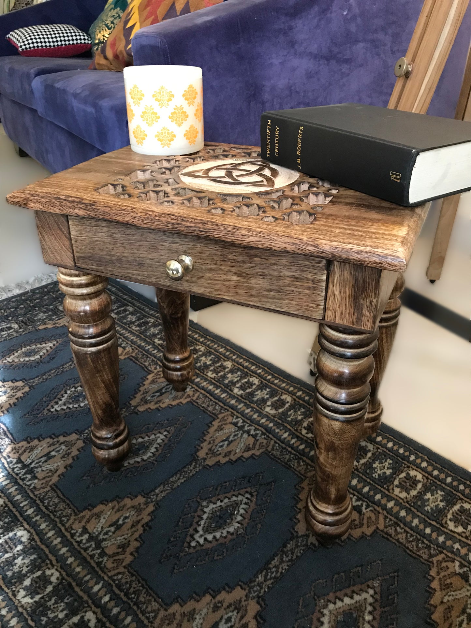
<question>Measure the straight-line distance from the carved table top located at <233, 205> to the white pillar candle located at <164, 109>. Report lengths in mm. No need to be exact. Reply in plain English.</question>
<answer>Roughly 238 mm in a straight line.</answer>
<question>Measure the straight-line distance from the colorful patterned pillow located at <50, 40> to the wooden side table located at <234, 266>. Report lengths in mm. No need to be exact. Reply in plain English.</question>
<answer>Roughly 2362 mm in a straight line.</answer>
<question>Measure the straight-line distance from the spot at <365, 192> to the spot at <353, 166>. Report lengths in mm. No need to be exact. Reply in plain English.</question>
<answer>Roughly 34 mm in a straight line.</answer>
